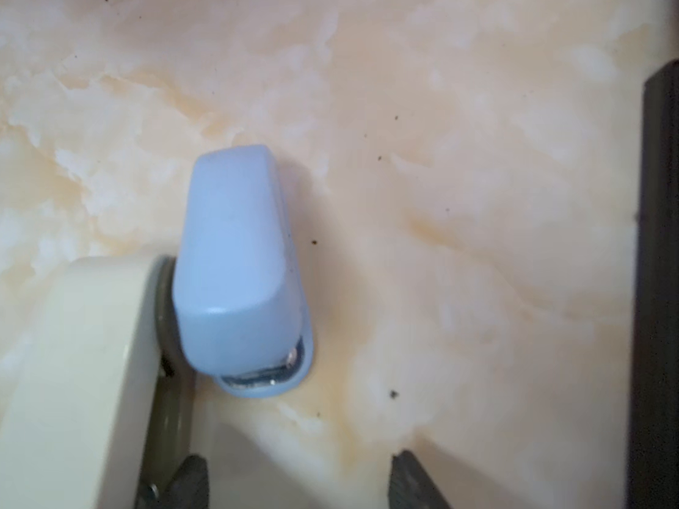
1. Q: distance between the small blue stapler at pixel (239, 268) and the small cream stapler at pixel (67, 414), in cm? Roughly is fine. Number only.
4
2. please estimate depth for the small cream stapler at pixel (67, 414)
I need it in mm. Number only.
71
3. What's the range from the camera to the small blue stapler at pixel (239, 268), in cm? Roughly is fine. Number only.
8
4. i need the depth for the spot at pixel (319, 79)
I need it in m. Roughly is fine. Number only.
0.15
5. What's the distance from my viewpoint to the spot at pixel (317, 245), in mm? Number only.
124
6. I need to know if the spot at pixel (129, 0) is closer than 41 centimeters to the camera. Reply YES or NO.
YES
